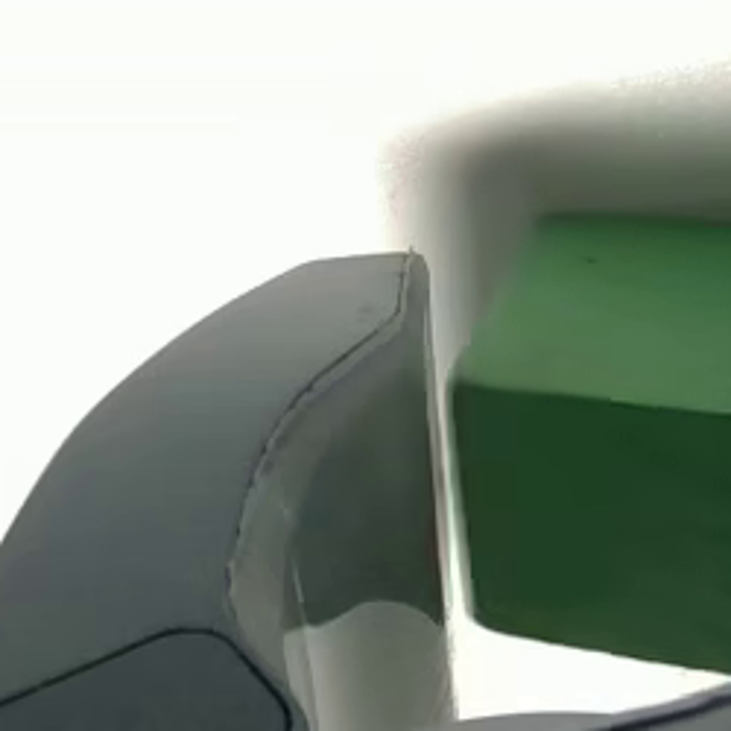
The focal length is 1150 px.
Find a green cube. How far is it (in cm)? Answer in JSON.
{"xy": [641, 375], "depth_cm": 11.4}
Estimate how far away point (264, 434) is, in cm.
9.2
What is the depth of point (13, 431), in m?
0.217
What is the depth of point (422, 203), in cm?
15.7
